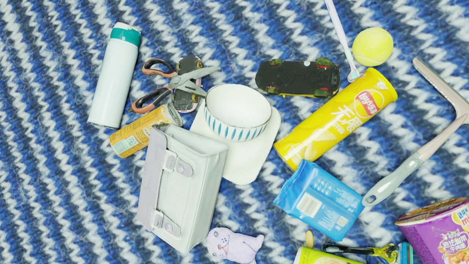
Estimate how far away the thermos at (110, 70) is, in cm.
71.9
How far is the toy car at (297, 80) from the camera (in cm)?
62.2
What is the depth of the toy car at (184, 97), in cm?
68.6
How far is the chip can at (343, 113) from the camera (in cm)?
58.5
